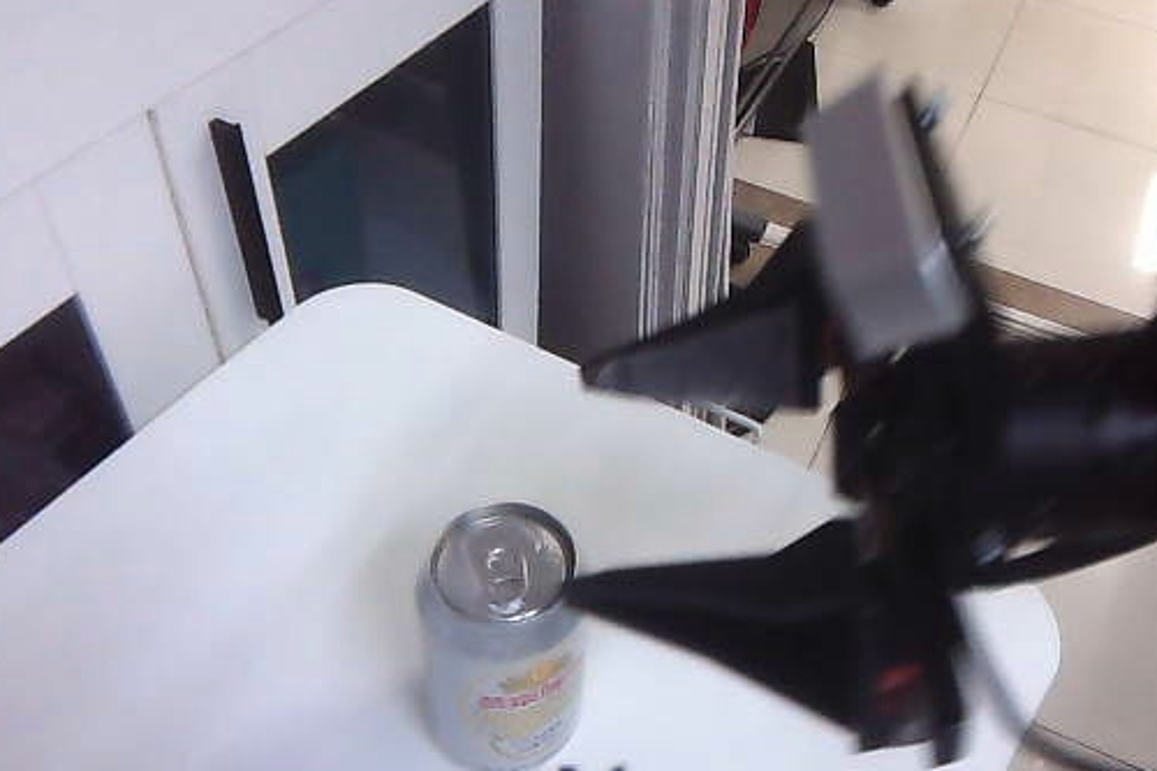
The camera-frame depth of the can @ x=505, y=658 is 38 centimeters.
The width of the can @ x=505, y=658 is 5 centimeters.
